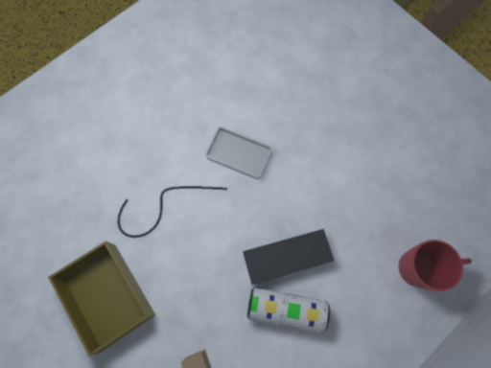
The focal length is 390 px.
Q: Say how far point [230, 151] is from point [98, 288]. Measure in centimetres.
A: 34.8 centimetres
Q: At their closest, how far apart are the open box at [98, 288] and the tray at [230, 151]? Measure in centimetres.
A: 23.4 centimetres
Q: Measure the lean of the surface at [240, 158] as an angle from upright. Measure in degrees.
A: 90°
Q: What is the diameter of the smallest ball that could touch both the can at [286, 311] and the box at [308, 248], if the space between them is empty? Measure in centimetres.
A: 0.6 centimetres
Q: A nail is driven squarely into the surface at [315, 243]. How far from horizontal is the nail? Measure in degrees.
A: 90°
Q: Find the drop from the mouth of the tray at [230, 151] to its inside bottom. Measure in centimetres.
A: 1.3 centimetres
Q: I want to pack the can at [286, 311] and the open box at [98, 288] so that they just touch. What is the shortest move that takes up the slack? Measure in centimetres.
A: 15.8 centimetres
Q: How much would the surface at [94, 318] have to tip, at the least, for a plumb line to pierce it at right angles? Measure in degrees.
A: 0°
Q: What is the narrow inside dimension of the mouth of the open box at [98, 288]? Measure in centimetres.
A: 10.0 centimetres
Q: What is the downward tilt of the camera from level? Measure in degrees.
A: 74°
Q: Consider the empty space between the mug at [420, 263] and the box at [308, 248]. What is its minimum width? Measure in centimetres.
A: 11.8 centimetres
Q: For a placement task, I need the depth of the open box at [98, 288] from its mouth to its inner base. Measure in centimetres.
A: 4.9 centimetres
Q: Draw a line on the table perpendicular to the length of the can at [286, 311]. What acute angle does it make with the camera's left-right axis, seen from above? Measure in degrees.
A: 81°
